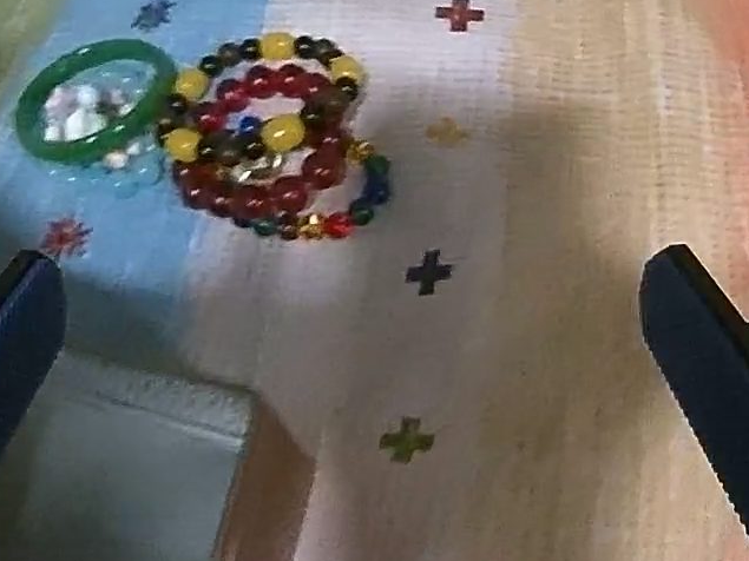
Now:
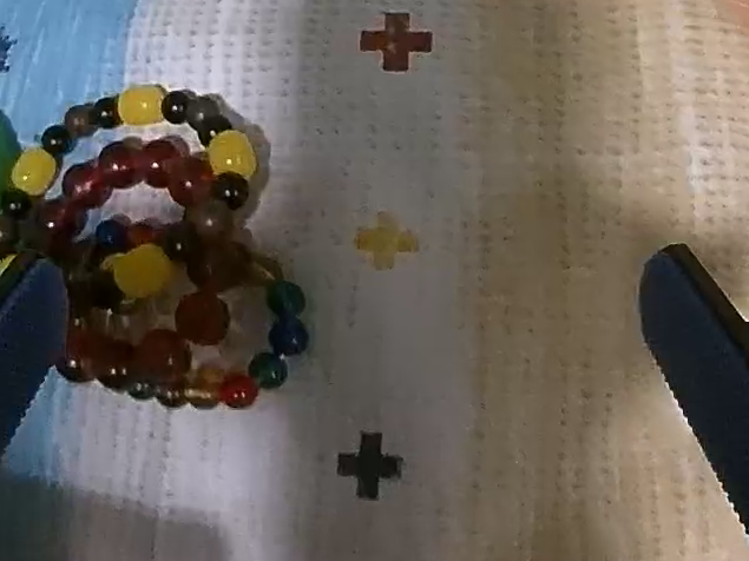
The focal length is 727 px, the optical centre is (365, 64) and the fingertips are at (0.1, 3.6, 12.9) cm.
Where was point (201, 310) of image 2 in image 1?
[321, 163]
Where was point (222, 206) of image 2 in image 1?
[337, 102]
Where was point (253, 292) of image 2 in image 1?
[353, 162]
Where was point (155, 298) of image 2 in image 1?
[289, 153]
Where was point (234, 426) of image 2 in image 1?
[332, 252]
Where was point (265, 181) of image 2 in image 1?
[364, 96]
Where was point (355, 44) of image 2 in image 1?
[431, 14]
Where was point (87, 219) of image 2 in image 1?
[231, 118]
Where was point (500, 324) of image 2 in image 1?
[524, 187]
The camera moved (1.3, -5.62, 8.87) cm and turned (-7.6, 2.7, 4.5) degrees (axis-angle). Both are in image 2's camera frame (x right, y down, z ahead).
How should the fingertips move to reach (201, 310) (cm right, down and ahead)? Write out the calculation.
Same point in image 1: (321, 163)
Lens distortion: large, but it mostly cancels out here
With the camera's turn undone = (321, 163) rotated by (7.6, -2.7, -4.5) degrees = (291, 71)
Disparity in y = 71 − 310 = -239 px
Pixels from centre = 71 − 64 = 7 px
Depth = (focal length × move down − pixels from centre × move ahead) ÷ disparity = (727 × (-5.62) − 7 × 8.87) ÷ (-239) = (-4085.74 − 62.09) ÷ (-239) = -4147.83 ÷ (-239) = 17.4 cm
Right of the camera ≈ -4.2 cm
Down from the camera ≈ 6.3 cm
From the fingertips = (right, down, depth) − fingertips = (-4.2, 6.3, 17.4) − (0.1, 3.6, 12.9) = (-4.3, 2.7, 4.5) cm
Would the fingertips close on that exact spot? no
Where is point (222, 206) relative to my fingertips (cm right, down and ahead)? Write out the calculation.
Same point in image 1: (337, 102)
Lens distortion: small
With the camera's turn undone = (337, 102) rotated by (7.6, -2.7, -4.5) degrees = (302, 9)
Disparity in y = 9 − 206 = -197 px
Pixels from centre = 9 − 64 = -55 px
Depth = (focal length × move down − pixels from centre × move ahead) ÷ disparity = (727 × (-5.62) − (-55) × 8.87) ÷ (-197) = (-4085.74 − (-487.85)) ÷ (-197) = -3597.89 ÷ (-197) = 18.3 cm
Right of the camera ≈ -3.7 cm
Down from the camera ≈ 3.7 cm
From the fingertips = (right, down, depth) − fingertips = (-3.7, 3.7, 18.3) − (0.1, 3.6, 12.9) = (-3.8, 0.1, 5.4) cm
Would the fingertips close on that exact spot? no
